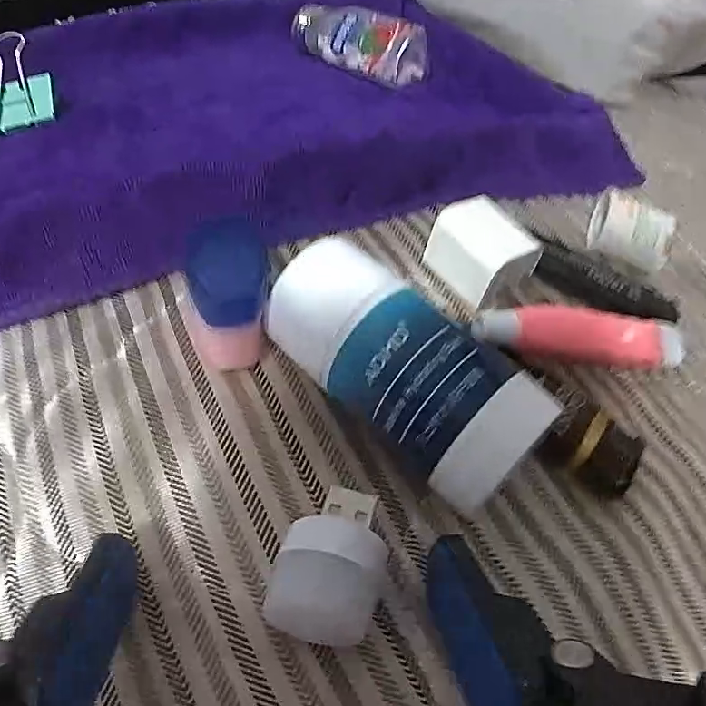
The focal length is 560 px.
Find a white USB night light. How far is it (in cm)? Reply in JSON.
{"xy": [325, 579], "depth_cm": 10.6}
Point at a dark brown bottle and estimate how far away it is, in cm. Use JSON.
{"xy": [599, 447], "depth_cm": 13.4}
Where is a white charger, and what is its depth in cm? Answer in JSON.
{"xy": [481, 246], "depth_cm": 16.2}
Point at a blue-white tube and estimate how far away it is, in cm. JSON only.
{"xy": [406, 370], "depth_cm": 12.2}
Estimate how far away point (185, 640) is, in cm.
11.4
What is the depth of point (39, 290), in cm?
16.1
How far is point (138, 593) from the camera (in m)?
0.12
